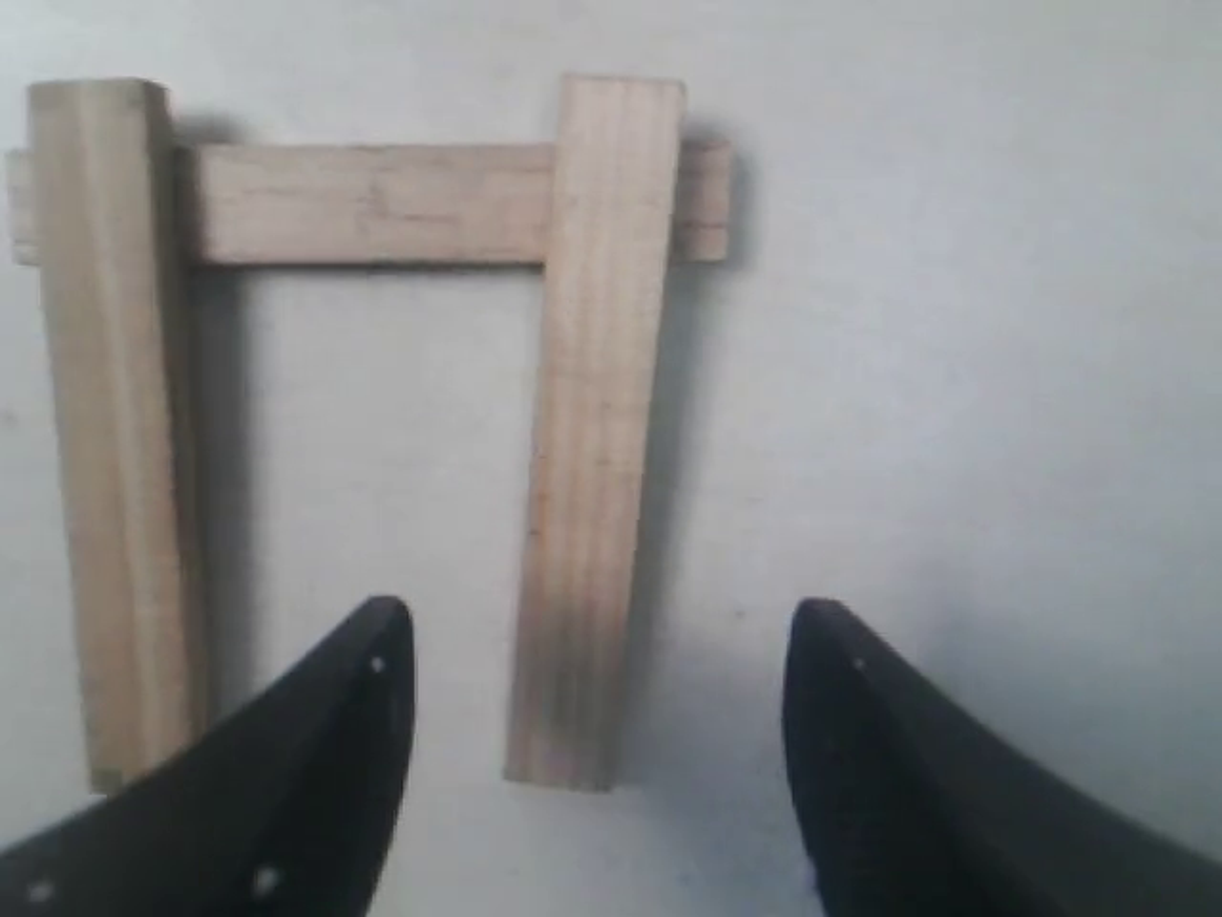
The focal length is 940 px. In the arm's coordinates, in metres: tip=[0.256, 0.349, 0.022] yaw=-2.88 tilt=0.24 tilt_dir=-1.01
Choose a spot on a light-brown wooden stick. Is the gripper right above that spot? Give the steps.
Light-brown wooden stick: pixel (100, 134)
Going straight down, the gripper lands at: (609, 636)
Error right in the picture ≈ -0.069 m
Error up in the picture ≈ 0.067 m
Picture right, in the arm's axes = (cos(yaw), sin(yaw)) = (cos(-2.88), sin(-2.88)) = (-0.966, -0.259)
Picture up, in the arm's axes = (-sin(yaw), cos(yaw)) = (0.259, -0.966)
Move = error right × picture right + error up × picture up = -0.069 × (-0.966, -0.259) + 0.067 × (0.259, -0.966) = (0.084, -0.047) m
Goal = tip + move = (0.256, 0.349) + (0.084, -0.047) = (0.340, 0.302) m
Distance to move = √(0.084² + (-0.047)²) = 0.096 m
Lined up (within 0.02 m)? 0.096 ≥ 0.02, so no
